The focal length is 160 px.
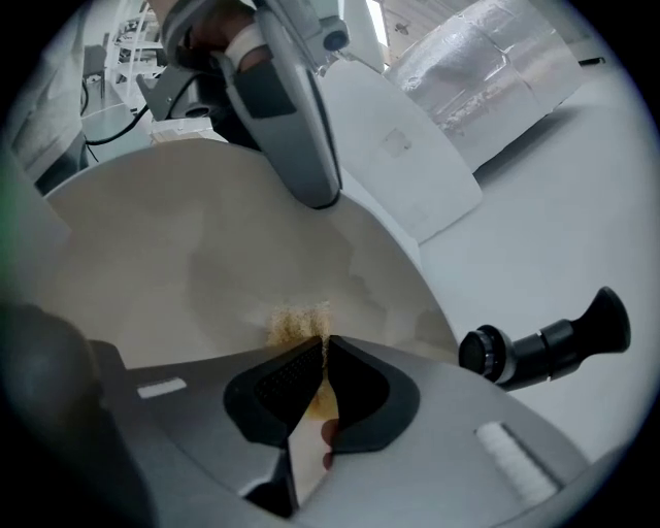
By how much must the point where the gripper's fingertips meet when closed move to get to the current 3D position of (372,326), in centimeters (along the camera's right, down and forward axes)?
(4.0, -0.3, 0.3)

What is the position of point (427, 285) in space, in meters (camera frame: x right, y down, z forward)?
(0.063, 0.016, 0.088)

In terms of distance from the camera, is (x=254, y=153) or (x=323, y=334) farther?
(x=323, y=334)

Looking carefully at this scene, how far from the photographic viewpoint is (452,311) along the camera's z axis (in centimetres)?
21.8

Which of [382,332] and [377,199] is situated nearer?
[382,332]

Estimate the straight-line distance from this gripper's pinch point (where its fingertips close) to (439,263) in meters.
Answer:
0.337

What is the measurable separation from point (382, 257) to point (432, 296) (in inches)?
1.65

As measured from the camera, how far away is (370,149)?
0.329 meters

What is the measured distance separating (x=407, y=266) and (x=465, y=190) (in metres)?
0.405

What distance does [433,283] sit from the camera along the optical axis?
0.294m

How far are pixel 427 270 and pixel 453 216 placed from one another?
0.580 ft

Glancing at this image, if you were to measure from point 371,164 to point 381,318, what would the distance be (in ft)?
1.245

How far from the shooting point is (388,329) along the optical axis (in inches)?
4.12

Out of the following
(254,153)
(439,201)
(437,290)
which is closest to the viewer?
(254,153)

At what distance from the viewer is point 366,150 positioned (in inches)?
13.11

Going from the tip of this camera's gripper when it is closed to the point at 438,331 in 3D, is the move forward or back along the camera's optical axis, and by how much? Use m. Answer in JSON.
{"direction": "back", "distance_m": 0.021}

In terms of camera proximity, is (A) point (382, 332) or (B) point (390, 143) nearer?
(A) point (382, 332)

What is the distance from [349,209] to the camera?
0.323 ft

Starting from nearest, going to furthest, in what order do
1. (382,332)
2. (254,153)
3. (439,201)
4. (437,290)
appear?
(254,153) < (382,332) < (437,290) < (439,201)

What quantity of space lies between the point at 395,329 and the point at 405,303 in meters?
0.022

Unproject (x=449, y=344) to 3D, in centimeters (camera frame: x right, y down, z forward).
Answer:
(8.0, 5.6, 8.1)

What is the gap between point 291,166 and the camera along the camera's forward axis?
0.226 ft

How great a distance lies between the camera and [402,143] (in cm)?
29.8

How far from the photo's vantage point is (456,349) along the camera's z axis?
7.7cm

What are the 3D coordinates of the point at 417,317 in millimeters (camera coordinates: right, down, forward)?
(59, 38, 93)

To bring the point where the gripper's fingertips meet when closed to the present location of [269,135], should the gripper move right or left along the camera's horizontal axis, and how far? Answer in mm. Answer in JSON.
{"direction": "left", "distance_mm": 20}

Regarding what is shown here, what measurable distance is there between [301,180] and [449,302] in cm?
30.4
